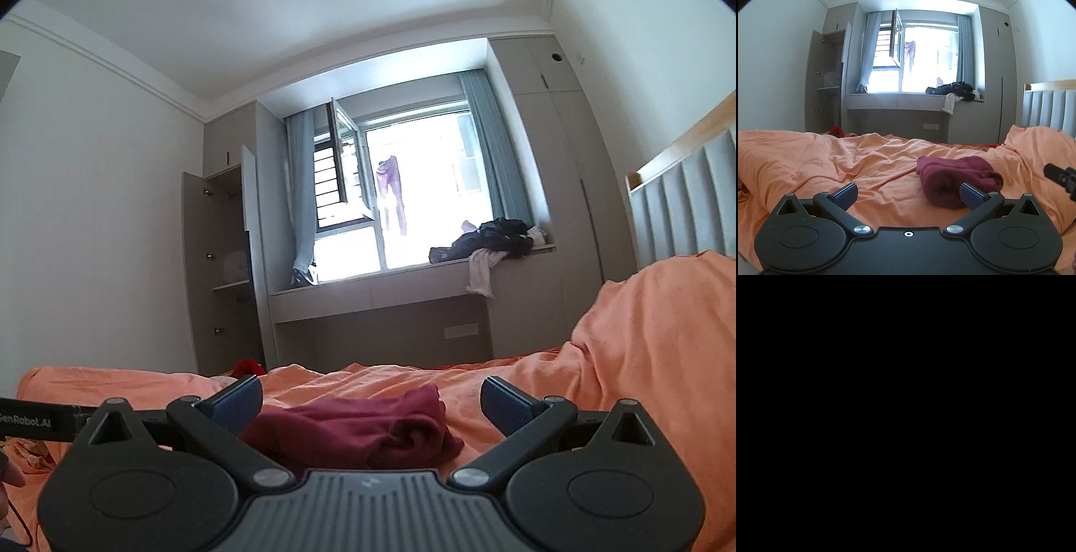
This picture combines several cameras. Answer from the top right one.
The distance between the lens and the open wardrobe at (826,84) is 6.6ft.
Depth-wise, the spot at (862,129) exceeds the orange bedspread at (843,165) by 6.3ft.
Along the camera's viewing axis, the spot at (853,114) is 7.1ft out.
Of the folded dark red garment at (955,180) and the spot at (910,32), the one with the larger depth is the spot at (910,32).
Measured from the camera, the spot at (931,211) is 1.0ft away.
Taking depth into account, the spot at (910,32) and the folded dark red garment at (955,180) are 9.8ft apart.
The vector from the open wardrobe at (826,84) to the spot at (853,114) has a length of 2.1ft.
